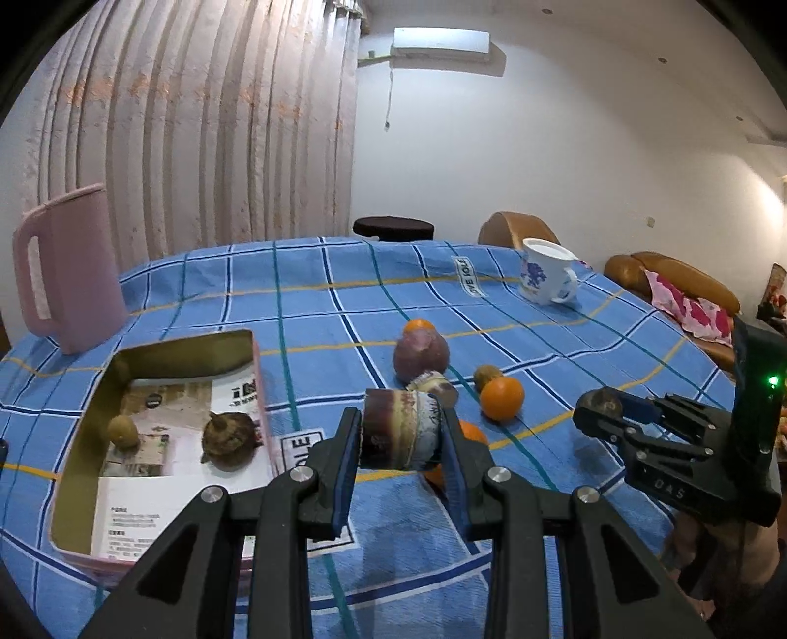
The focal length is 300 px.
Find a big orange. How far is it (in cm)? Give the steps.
Location: (501, 398)
Edges: (502, 376), (502, 421)
Size in the image = 421 - 376 = 45 px
Actual size ~ 3.6 cm
Distance = focal length * actual size / size in the image = 300 * 3.6 / 45 = 24.0 cm
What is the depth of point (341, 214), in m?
2.394
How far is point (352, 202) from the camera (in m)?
2.542
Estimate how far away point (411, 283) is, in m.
0.474
